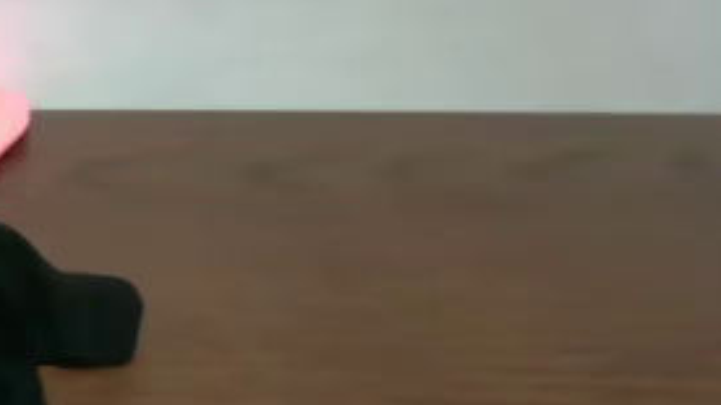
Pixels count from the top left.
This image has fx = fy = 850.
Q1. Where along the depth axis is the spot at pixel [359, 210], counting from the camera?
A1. Around 53.1cm.

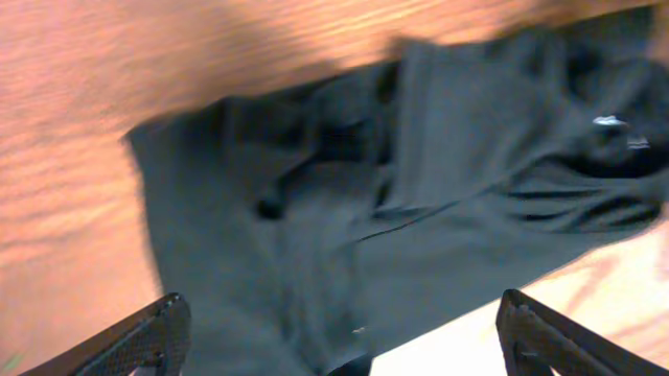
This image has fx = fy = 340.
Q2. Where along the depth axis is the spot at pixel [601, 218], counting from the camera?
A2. Around 27.4cm.

